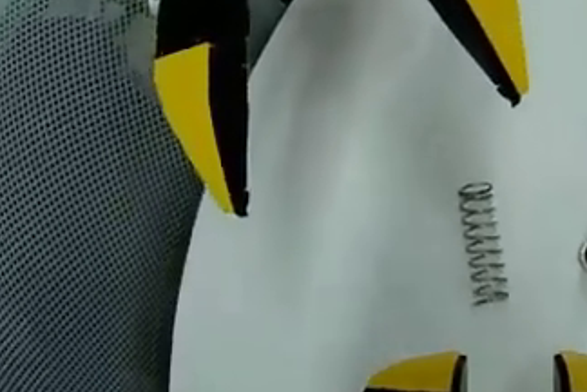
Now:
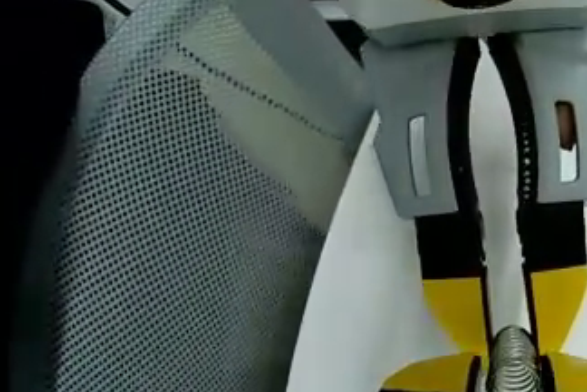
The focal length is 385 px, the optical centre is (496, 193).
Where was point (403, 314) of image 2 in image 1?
[275, 285]
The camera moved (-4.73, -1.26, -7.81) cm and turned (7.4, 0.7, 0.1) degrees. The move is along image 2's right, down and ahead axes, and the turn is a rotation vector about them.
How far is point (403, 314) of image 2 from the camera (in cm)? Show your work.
Same point in image 1: (275, 285)
Lens distortion: too large to triangulate
Estimated depth ≈ 22.5 cm
